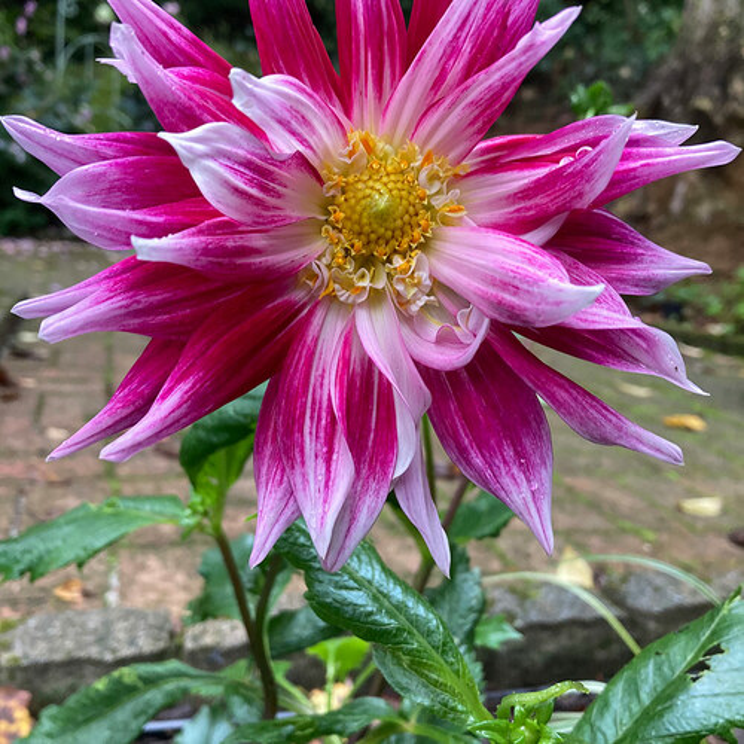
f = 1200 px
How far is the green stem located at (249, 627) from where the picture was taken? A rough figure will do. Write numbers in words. Thirty-one centimetres.
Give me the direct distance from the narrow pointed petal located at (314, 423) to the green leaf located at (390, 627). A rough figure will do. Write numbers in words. Five centimetres.
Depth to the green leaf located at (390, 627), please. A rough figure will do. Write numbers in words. Twenty-five centimetres.
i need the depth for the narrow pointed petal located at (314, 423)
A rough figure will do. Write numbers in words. Twenty-two centimetres.
